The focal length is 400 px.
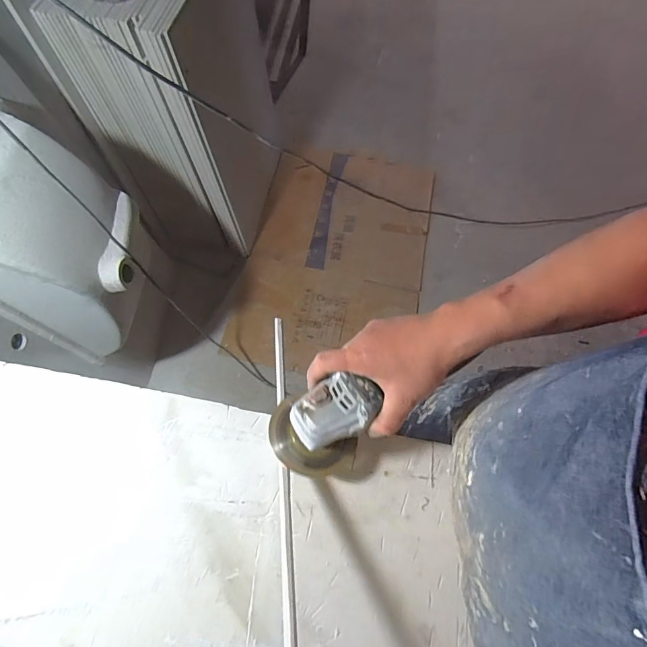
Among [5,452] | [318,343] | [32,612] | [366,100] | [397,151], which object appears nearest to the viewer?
[32,612]

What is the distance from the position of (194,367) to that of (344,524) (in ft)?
3.323

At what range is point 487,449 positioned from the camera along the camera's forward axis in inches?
12.67

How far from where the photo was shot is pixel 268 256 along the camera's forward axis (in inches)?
61.76

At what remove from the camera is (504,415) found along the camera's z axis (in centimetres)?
33.4

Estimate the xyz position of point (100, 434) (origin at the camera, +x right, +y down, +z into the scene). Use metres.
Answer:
(-0.252, 0.126, 0.440)

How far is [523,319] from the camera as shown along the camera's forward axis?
0.373 metres

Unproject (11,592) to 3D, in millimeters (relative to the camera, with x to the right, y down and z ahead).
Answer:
(-300, 259, 368)

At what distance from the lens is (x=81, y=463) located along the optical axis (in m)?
0.426

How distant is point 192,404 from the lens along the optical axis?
0.462 metres

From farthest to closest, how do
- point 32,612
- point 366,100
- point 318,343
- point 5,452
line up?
point 366,100 > point 318,343 > point 5,452 > point 32,612

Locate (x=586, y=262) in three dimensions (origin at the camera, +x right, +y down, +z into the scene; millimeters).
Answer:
(225, -52, 361)

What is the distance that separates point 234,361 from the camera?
1379 mm

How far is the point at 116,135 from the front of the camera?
1.078 metres

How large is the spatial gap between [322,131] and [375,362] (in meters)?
1.765

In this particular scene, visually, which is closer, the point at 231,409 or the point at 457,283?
the point at 231,409

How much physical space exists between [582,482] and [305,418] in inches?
9.60

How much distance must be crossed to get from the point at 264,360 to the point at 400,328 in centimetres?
101.4

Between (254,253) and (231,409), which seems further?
(254,253)

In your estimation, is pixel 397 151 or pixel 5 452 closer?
pixel 5 452

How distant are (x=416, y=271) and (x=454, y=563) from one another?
1.302 meters

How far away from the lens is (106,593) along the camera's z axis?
37.7 centimetres

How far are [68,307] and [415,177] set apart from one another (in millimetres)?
1619
